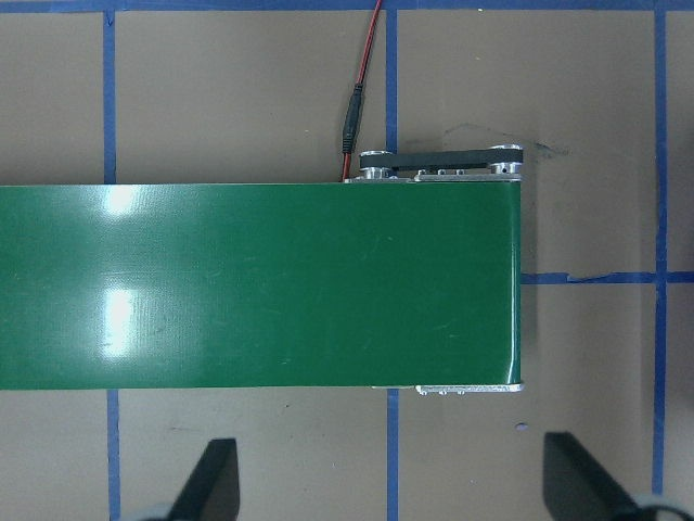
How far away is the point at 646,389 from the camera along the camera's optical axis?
44.1 centimetres

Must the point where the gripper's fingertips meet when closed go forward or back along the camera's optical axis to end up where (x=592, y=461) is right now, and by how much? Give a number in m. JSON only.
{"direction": "back", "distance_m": 0.034}

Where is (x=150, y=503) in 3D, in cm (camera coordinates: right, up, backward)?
(-17.6, -21.3, -43.2)

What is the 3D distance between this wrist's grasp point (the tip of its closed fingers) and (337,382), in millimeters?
209

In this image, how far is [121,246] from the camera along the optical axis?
0.36 metres

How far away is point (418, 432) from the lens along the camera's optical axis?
0.44 meters

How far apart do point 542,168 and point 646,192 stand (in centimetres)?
9.4

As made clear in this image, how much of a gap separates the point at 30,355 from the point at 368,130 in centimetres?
31.2

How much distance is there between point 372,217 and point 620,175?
9.19 inches

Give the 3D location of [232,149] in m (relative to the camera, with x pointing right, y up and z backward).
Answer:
(-0.103, 0.092, -0.427)

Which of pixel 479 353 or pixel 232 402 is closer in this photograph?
pixel 479 353

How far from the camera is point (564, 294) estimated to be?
1.434 feet

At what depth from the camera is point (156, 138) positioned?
0.42 metres

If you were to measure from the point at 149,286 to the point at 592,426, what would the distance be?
0.39 metres

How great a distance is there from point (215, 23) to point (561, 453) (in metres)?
0.42

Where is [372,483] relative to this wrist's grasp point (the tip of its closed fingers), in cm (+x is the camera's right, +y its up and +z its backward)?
(0.6, -13.7, -27.7)

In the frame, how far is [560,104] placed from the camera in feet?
1.42

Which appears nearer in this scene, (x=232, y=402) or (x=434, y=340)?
(x=434, y=340)

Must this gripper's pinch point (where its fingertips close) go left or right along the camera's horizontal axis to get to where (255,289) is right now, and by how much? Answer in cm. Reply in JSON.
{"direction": "left", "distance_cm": 8.3}

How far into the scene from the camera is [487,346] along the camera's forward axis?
1.209 ft

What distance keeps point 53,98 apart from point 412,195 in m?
0.32

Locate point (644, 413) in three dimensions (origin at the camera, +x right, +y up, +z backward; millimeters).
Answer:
(257, -138, -442)

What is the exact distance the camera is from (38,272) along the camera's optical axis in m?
0.36

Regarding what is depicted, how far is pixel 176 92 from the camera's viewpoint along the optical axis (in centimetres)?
42.5

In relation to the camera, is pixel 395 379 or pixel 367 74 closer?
pixel 395 379
